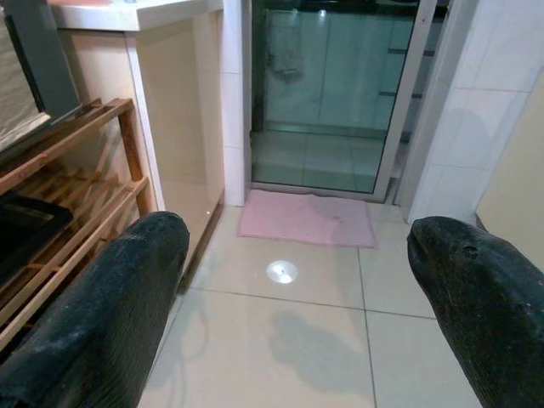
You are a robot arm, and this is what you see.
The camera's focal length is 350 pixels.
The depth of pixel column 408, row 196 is 131 cm.
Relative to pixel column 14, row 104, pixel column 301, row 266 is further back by 70 cm.
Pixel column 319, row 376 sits 85 cm from the camera.
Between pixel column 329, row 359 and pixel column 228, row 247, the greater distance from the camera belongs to pixel column 228, row 247.
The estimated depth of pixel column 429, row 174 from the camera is 120 cm.
